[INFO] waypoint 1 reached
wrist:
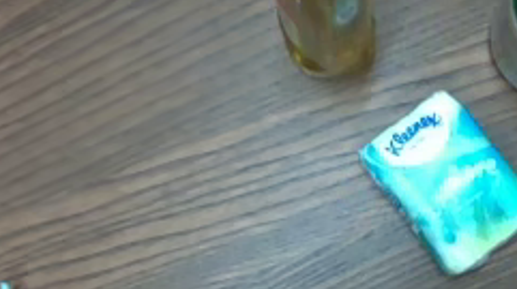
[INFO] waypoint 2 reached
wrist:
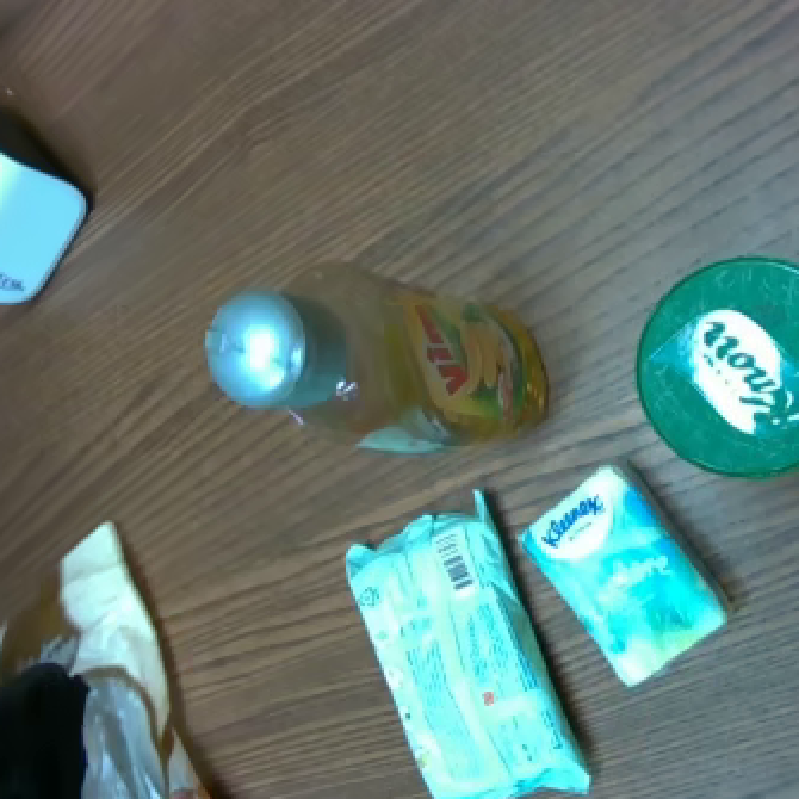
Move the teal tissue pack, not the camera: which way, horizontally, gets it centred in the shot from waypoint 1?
left
